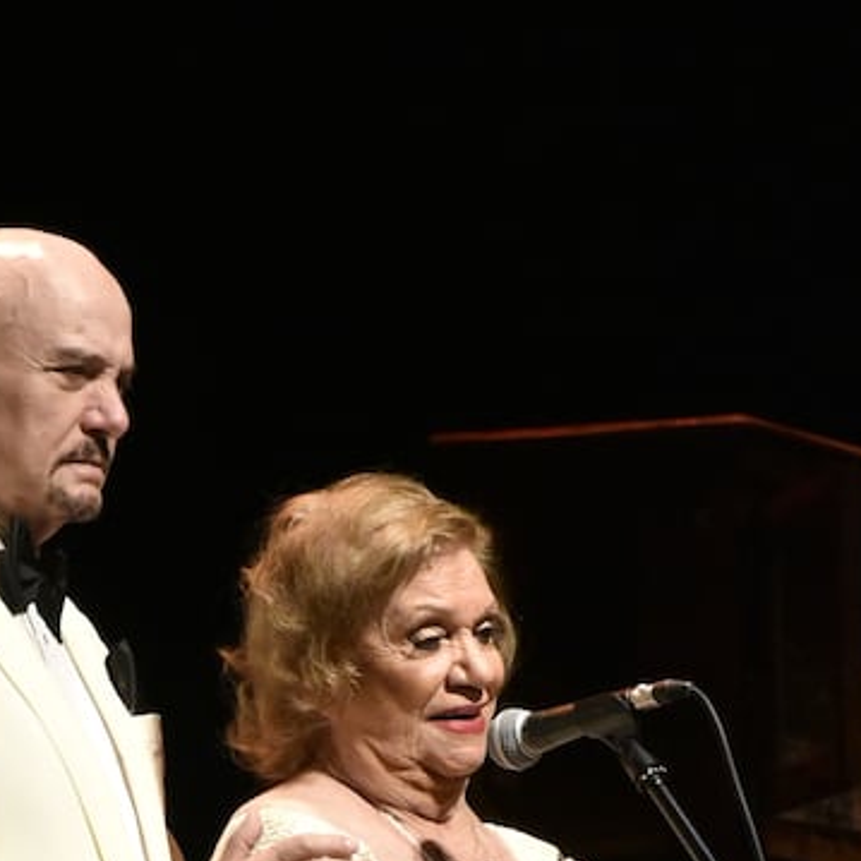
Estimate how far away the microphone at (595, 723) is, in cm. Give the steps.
Opposite edges: (489, 734), (697, 695)
Actual span across the line of sight ~ 17.2 cm
Span in the image = sqrt((697 - 489)**2 + (734 - 695)**2) = 212 px
Focal length ~ 8600 px
Depth = focal length * actual span / span in the image = 8600 * 17.2 / 212 = 697.7 cm
